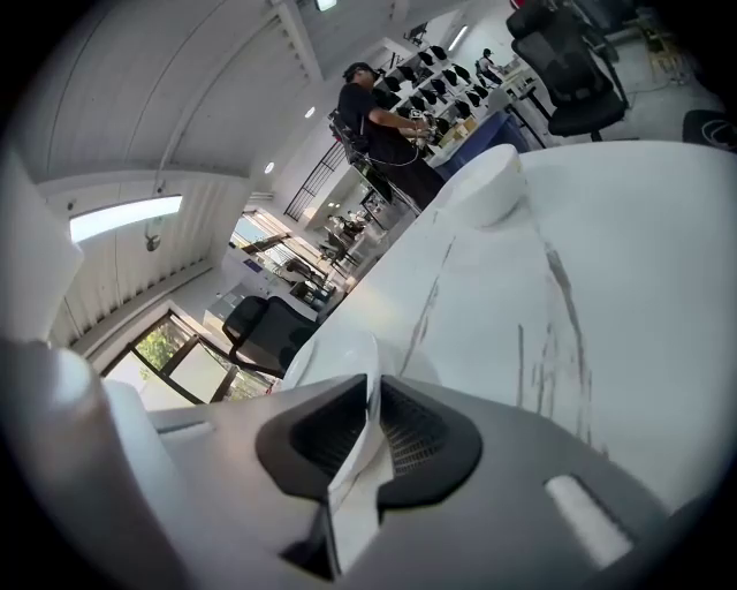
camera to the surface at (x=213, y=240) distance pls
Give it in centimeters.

Approximately 254.3 centimeters.

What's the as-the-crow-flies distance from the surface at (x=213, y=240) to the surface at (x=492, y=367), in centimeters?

The distance is about 404.3 centimeters.

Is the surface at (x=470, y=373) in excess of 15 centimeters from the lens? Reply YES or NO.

NO

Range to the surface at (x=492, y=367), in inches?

Depth: 3.3 inches.

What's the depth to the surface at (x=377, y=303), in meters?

Somewhere near 0.267 meters.

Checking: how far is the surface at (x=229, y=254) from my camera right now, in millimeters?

Roughly 3407 millimeters.

